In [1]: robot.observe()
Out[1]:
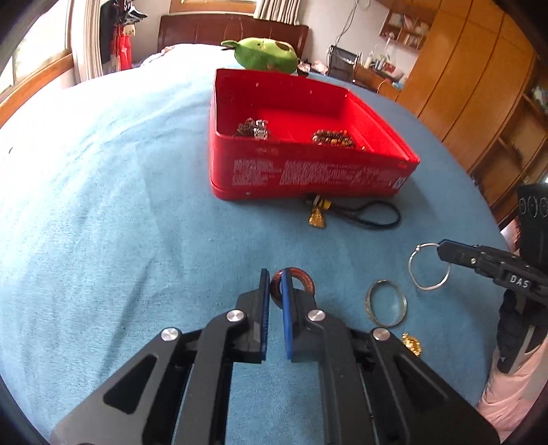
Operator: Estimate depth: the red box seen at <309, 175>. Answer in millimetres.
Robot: 192 mm
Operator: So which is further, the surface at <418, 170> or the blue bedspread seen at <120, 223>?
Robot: The surface at <418, 170>
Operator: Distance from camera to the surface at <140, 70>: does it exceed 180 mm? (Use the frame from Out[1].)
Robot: Yes
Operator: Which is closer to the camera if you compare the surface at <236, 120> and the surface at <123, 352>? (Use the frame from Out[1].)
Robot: The surface at <123, 352>
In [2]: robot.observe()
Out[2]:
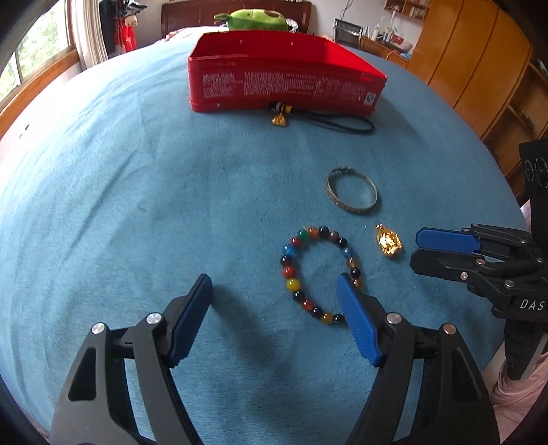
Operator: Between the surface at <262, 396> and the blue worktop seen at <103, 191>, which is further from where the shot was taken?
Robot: The blue worktop seen at <103, 191>
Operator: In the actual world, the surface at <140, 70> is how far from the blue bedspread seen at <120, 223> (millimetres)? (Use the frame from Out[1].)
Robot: 591 mm
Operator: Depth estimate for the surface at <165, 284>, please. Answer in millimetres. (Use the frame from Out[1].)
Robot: 140 mm
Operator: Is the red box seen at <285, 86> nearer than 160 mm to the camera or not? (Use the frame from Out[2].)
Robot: No
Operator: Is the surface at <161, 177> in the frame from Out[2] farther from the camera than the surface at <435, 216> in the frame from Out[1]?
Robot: No
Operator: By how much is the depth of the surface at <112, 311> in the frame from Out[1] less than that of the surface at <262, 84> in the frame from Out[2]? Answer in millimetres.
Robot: 78 mm
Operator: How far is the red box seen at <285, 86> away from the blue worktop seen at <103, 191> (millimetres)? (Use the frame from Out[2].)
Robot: 215 mm
